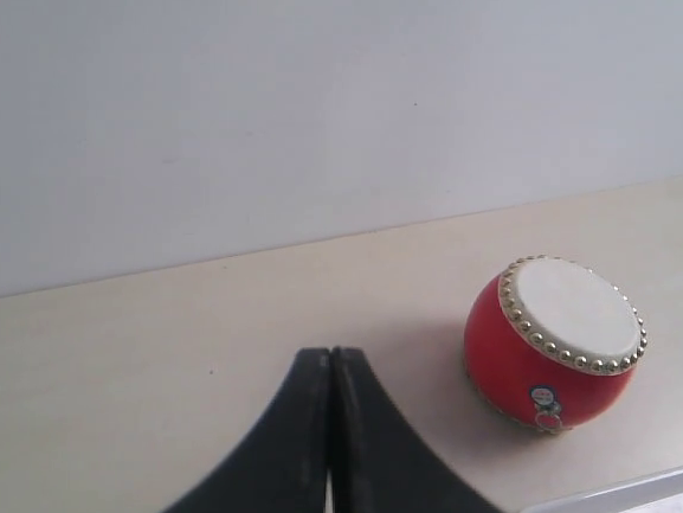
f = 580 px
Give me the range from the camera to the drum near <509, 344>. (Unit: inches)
About 18.9 inches.
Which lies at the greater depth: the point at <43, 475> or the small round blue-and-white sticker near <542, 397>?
It's the small round blue-and-white sticker near <542, 397>.
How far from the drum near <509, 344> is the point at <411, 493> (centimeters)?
43.1 centimeters or so.
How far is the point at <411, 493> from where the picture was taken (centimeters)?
Roughly 7.0 centimeters from the viewpoint.
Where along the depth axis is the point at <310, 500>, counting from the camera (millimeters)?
It's 68 millimeters away.
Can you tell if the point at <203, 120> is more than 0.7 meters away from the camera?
No
